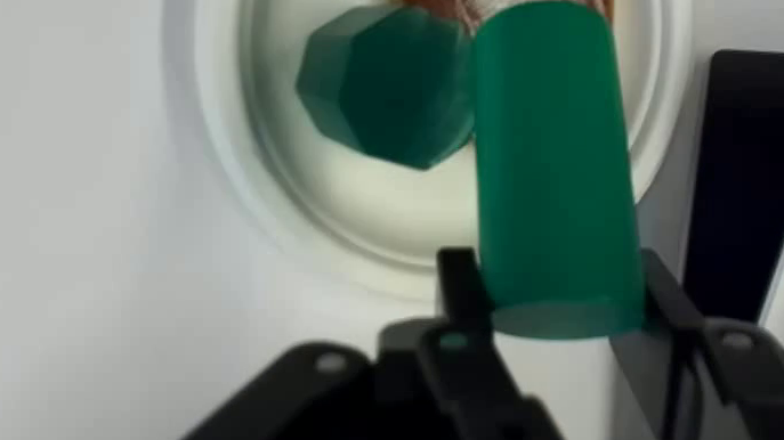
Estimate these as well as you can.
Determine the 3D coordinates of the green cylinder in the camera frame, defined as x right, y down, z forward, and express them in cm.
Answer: (3.0, -0.9, 15.2)
